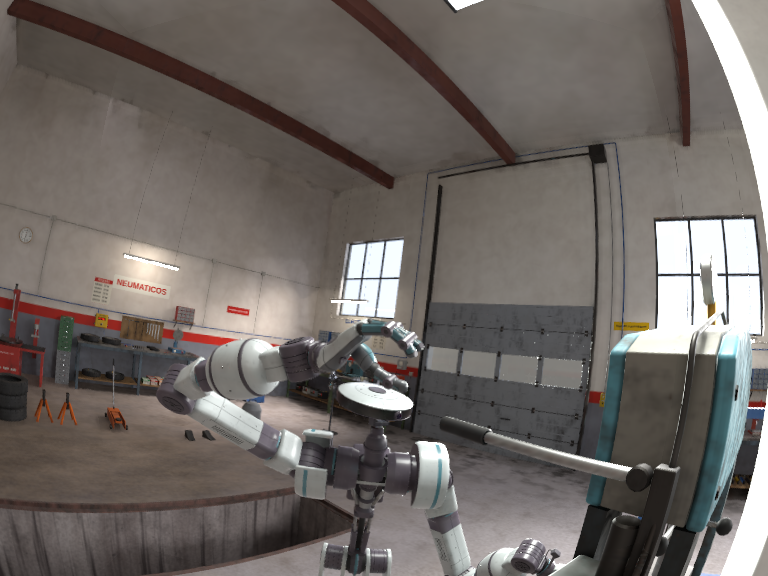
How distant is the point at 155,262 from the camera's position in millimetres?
6396

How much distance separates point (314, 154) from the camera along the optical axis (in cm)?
830.7

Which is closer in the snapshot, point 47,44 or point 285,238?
point 47,44

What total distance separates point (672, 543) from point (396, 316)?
7926 millimetres

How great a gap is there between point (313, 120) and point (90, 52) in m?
4.651

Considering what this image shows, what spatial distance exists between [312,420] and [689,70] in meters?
8.897

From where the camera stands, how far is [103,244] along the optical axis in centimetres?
598.1

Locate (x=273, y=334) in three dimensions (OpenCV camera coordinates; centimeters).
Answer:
(-276.9, 116.5, 912.6)

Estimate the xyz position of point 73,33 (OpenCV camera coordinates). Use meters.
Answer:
(-4.787, -3.923, 3.427)

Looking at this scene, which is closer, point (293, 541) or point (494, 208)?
point (293, 541)

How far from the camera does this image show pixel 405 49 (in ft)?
14.119

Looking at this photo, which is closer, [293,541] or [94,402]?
[293,541]

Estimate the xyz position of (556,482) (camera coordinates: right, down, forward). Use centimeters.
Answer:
(247.5, 279.1, 452.2)

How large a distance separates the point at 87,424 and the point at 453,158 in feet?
26.870

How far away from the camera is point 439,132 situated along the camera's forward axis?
675.8cm

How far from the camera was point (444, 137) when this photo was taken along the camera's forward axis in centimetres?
691.1

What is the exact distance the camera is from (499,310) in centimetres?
658.4

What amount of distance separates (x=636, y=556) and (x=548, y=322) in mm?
6150

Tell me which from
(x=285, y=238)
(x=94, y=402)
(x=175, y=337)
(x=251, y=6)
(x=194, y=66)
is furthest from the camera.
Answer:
(x=285, y=238)

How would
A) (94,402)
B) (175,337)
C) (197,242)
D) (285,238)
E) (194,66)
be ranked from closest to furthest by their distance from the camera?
(94,402) < (194,66) < (175,337) < (197,242) < (285,238)

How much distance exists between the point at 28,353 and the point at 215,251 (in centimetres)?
473.3

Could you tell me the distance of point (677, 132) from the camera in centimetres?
480.5

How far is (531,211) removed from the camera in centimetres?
657.9
